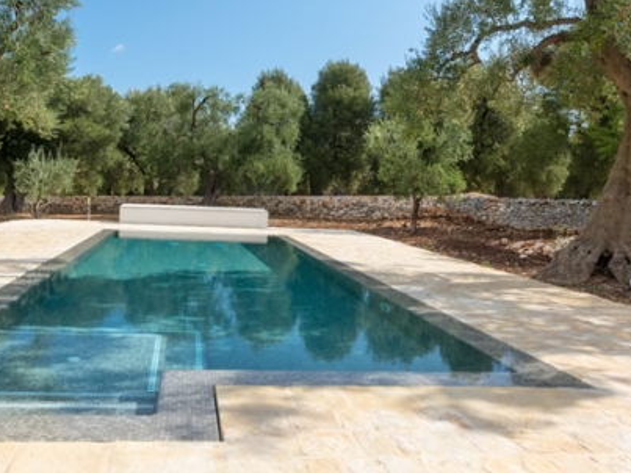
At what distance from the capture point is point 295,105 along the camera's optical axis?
23.4m

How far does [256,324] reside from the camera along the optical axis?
6.12 metres

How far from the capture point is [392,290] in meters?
7.27

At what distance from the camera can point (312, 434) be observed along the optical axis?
290 centimetres

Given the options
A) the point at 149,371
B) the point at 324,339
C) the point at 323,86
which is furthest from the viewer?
the point at 323,86

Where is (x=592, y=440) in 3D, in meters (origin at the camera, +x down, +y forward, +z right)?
(1.04, 3.12, 1.39)

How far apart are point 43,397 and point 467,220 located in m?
18.8

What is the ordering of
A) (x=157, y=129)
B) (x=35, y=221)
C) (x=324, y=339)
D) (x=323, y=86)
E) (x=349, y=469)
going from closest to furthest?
(x=349, y=469) → (x=324, y=339) → (x=35, y=221) → (x=157, y=129) → (x=323, y=86)

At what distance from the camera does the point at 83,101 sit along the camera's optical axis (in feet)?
69.1

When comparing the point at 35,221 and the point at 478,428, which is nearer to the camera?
the point at 478,428

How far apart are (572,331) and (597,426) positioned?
2419 mm

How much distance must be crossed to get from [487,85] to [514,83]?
0.96 meters

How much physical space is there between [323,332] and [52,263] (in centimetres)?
471

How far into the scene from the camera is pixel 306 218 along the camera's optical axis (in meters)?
23.3

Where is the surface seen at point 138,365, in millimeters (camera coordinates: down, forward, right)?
(1051, 4365, -1454)

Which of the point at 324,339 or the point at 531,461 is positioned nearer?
the point at 531,461

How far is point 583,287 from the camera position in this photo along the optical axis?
27.7ft

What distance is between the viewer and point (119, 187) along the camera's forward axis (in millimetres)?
26267

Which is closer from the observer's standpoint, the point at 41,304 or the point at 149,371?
the point at 149,371

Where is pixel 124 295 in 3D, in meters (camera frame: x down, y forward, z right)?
(0.79, 7.16, -2.60)

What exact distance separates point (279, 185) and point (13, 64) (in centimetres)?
1350

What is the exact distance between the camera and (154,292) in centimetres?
751

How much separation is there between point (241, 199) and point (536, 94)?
51.0 ft
